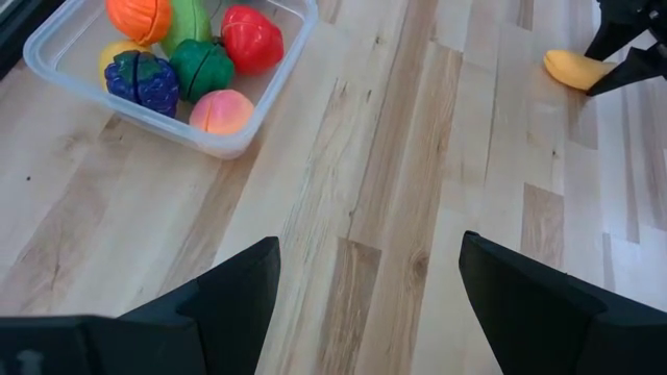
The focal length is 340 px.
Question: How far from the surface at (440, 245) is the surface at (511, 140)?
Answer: 15.4cm

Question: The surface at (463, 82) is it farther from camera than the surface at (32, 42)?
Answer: yes

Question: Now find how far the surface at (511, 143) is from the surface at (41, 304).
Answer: 43.9cm

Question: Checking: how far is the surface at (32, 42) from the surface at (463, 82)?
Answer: 38.6cm

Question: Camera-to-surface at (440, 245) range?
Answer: 30.7cm

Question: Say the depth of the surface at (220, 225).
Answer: 27.8cm

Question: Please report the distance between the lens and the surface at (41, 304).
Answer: 23.6cm

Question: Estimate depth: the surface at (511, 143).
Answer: 36.5cm

